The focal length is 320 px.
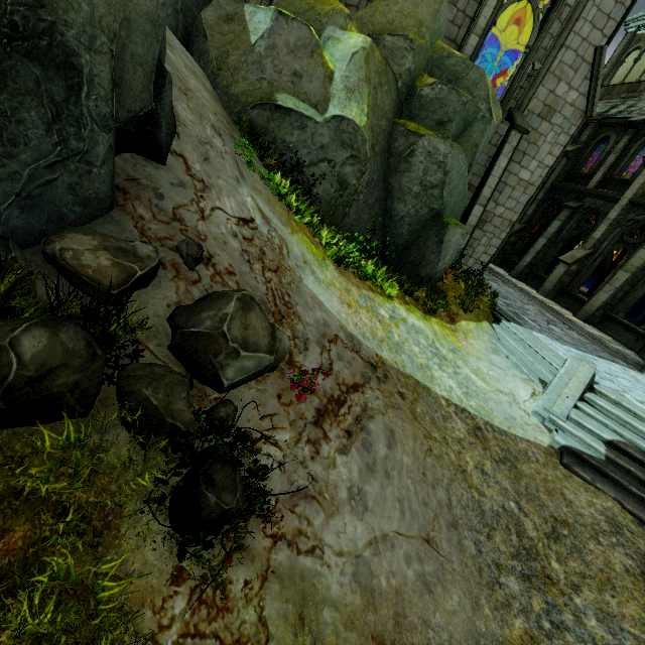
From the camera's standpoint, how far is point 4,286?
6.72 feet

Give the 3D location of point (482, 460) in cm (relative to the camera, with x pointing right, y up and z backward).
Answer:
(285, -246, -576)

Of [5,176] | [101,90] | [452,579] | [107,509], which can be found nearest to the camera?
[107,509]

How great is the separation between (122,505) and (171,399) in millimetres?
820

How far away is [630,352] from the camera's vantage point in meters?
13.0

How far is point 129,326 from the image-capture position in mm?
2691

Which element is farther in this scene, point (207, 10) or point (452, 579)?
point (207, 10)

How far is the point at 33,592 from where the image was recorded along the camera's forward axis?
78.8 inches

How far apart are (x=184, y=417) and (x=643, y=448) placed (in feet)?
31.1

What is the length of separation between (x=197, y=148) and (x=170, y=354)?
10.9 ft

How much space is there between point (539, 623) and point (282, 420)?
410 cm

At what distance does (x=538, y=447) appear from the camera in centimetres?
667

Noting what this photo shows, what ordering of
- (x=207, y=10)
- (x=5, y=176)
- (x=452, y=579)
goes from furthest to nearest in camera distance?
(x=207, y=10)
(x=452, y=579)
(x=5, y=176)

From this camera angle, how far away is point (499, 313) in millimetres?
11289

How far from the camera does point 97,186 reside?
3240 mm

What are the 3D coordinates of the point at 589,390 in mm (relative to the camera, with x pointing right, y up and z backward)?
(6806, -1737, -8234)

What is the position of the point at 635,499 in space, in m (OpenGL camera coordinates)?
(6.03, -3.41, -6.21)

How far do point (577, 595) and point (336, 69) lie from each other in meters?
10.9

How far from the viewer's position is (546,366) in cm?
891

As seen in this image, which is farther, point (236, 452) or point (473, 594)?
point (473, 594)

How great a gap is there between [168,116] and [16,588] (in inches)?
190

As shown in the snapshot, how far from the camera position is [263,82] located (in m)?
7.17
